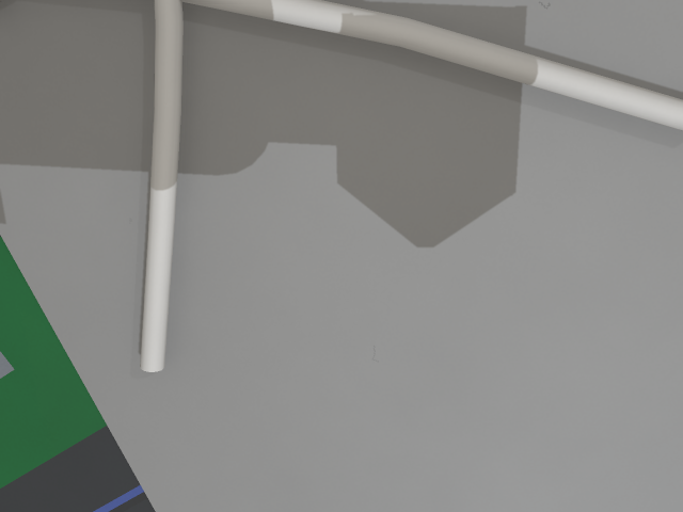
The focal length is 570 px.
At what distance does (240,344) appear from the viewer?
16.3 cm

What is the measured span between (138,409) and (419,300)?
89 mm

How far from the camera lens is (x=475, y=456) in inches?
6.53

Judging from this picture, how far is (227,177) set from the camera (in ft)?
0.50

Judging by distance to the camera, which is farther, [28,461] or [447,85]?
[28,461]

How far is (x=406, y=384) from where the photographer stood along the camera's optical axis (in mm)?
162

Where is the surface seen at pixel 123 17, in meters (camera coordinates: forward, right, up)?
(0.144, -0.055, 0.060)

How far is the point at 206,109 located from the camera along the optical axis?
0.487 ft

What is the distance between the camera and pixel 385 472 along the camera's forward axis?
16.9 cm

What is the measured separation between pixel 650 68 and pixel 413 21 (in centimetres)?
5.9

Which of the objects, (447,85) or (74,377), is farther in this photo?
(74,377)

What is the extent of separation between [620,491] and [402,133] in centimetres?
12.0

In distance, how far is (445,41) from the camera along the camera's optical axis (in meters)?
0.14

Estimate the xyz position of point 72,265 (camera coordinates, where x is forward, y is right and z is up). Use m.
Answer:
(0.160, -0.076, -0.003)

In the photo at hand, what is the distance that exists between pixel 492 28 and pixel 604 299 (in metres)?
0.08

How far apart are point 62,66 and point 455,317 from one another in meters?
0.12

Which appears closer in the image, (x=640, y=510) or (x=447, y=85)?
(x=447, y=85)

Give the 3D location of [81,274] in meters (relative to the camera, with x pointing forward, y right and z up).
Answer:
(0.161, -0.073, -0.005)

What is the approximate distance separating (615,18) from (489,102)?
0.114 ft

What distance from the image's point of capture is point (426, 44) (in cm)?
13.5

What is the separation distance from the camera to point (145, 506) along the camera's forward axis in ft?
0.58
